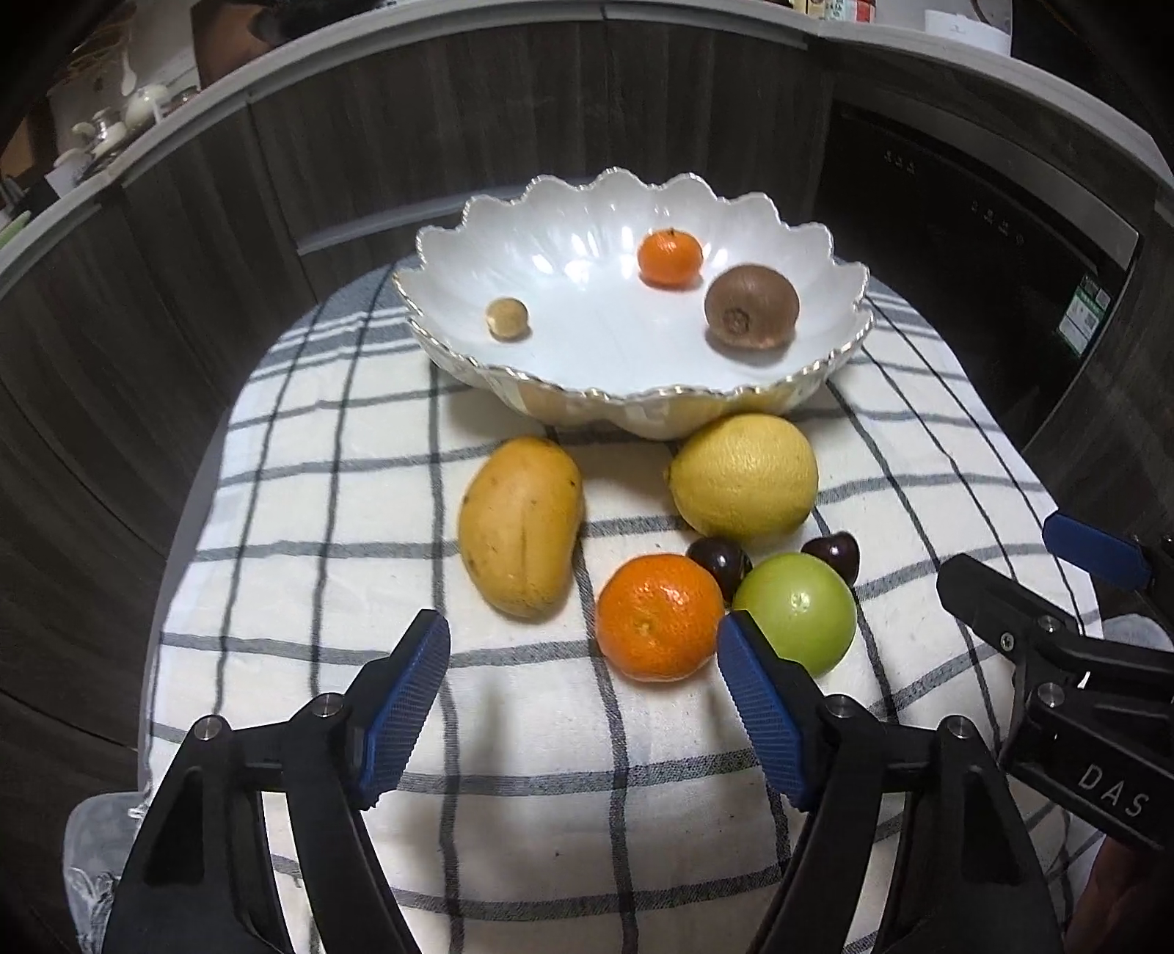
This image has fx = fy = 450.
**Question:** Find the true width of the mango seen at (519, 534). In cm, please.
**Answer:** 4.8

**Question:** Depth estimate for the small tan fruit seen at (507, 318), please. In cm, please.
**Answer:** 25.5

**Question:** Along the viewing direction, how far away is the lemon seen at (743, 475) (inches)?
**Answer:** 6.2

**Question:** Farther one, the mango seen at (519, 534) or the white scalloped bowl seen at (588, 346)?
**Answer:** white scalloped bowl

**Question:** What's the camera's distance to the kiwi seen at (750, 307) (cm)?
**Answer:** 22.1

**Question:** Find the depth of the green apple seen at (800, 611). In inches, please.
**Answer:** 5.1

